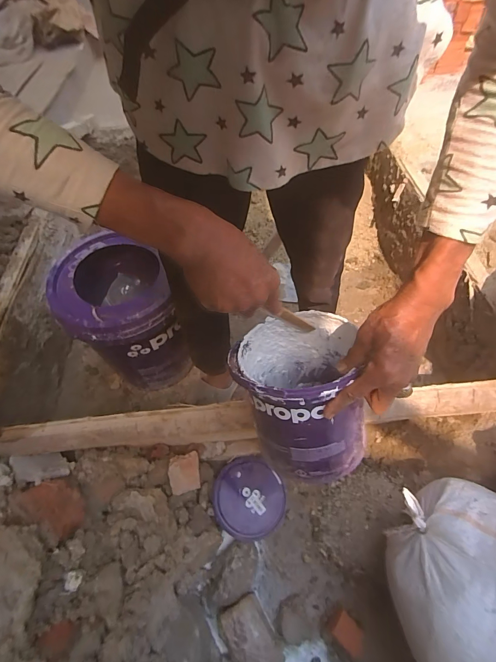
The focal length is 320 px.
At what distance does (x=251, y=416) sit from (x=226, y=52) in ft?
1.757

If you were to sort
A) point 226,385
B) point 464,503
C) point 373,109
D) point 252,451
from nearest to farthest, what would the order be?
point 373,109, point 464,503, point 252,451, point 226,385

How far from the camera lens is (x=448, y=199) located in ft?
0.979

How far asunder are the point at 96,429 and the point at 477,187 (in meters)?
0.665

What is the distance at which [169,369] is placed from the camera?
0.891m

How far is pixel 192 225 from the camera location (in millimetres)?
293

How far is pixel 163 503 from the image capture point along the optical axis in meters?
0.712

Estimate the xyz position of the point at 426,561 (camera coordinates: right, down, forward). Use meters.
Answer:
(0.283, 0.366, 0.512)

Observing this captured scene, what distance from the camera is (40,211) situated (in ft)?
3.091

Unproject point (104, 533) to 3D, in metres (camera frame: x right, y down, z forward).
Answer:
(-0.291, 0.410, 0.654)

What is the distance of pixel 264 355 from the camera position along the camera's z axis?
535 mm

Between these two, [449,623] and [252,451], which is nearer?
[449,623]

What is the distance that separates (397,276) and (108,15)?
1051 mm

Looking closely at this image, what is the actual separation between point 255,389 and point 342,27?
0.356m

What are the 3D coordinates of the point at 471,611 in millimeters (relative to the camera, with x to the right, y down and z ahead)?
(310, 389, 447)

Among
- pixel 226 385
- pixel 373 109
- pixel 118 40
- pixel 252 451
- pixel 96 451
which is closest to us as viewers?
pixel 118 40

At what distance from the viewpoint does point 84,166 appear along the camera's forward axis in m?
0.262

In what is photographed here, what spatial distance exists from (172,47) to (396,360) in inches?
14.97

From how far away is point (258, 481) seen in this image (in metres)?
0.791

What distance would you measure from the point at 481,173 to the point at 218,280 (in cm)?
24.8

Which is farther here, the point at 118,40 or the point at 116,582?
the point at 116,582

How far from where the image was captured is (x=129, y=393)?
3.143ft

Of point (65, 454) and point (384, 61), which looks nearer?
point (384, 61)
